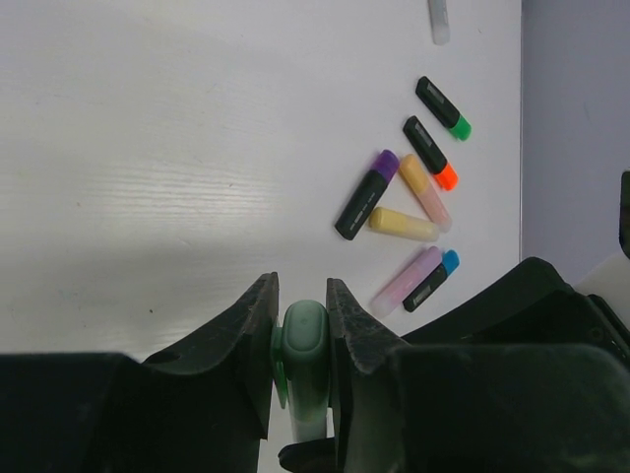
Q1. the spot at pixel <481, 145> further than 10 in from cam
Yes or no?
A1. yes

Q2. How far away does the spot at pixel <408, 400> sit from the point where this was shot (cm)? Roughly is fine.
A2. 3 cm

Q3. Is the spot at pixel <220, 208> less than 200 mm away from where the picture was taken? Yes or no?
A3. no

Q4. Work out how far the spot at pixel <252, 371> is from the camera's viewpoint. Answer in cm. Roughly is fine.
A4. 9 cm

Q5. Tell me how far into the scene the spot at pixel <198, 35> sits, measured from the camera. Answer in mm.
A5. 278 mm

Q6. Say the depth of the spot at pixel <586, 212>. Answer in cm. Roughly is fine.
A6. 63 cm

